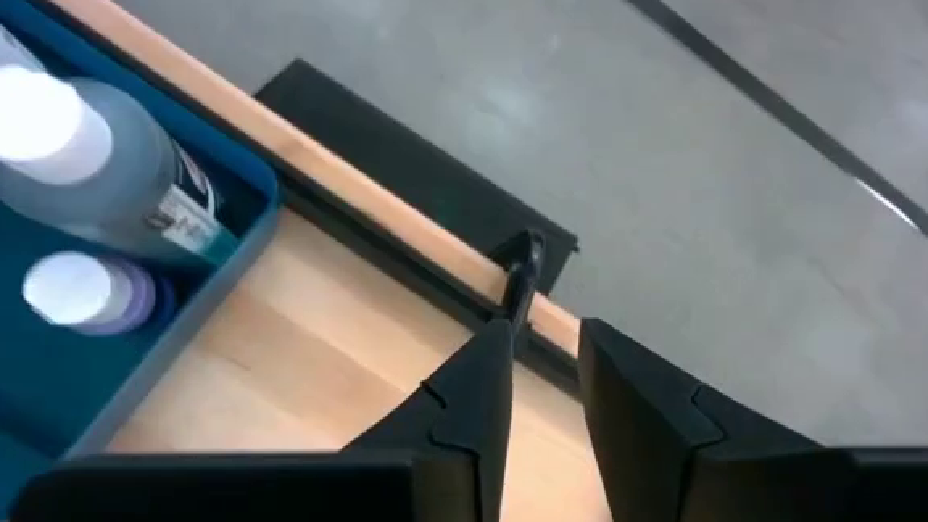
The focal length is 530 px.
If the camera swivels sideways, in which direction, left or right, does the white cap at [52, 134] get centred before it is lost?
left
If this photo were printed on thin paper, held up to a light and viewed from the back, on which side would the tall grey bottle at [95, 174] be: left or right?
right
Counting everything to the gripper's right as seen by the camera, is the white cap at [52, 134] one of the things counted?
no
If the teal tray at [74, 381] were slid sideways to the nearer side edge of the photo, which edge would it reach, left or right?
left
